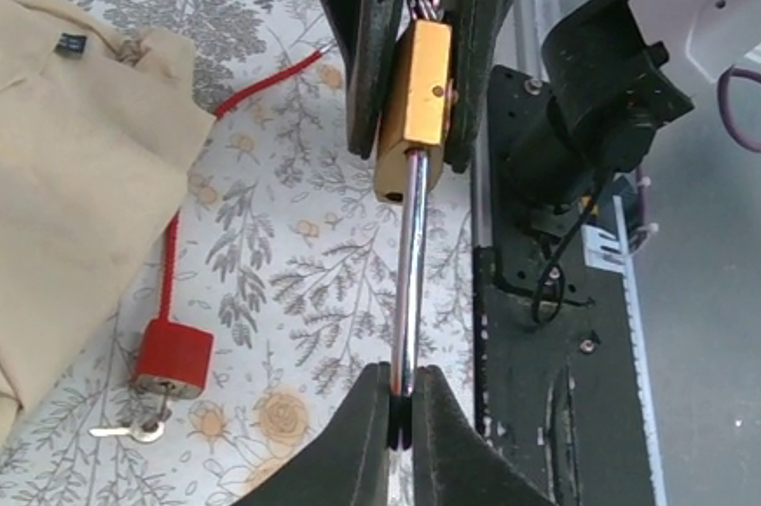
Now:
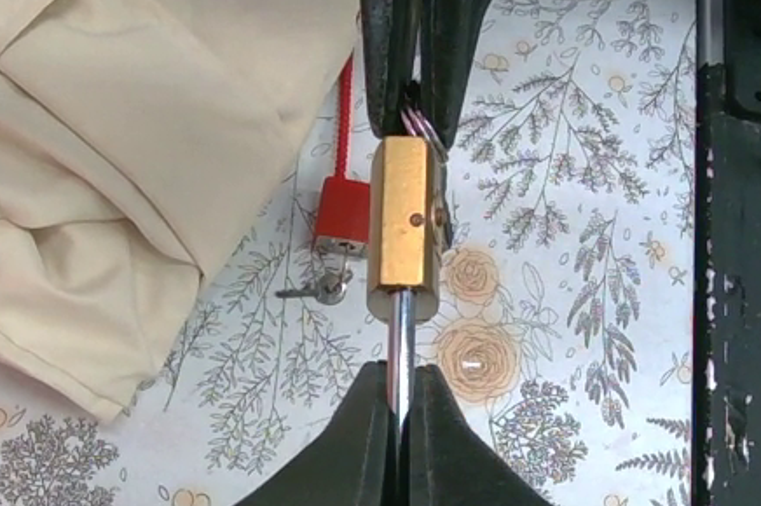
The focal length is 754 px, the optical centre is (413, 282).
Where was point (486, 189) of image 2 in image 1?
[297, 339]
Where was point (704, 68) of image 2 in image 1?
[477, 249]
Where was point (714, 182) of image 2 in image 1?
[488, 342]
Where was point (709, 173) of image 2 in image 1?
[484, 335]
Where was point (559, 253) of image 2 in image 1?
hidden
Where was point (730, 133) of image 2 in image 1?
[499, 303]
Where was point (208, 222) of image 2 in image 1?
[33, 355]
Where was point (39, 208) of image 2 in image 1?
out of view
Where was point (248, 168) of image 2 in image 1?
[77, 305]
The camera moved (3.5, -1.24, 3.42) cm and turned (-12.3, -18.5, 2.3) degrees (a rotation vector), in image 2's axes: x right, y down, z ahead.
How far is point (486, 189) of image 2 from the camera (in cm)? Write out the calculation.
Match in image 1: (297, 339)
Lens distortion: small
With the camera's turn undone = (297, 339) rotated by (12.3, 18.5, -2.3) degrees = (543, 175)
Disparity in x = 543 − 486 = 57 px
Pixels from centre = 543 − 413 = 130 px
Depth = (focal length × move right − pixels from centre × move ahead) ÷ disparity = (754 × 3.5 − 130 × 3.42) ÷ 57 = (2639 − 444.6) ÷ 57 = 2194.4 ÷ 57 = 38.5 cm
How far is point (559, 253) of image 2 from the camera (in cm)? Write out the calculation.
Match in image 1: hidden, so can't triangulate
Estimated depth ≈ 37.8 cm
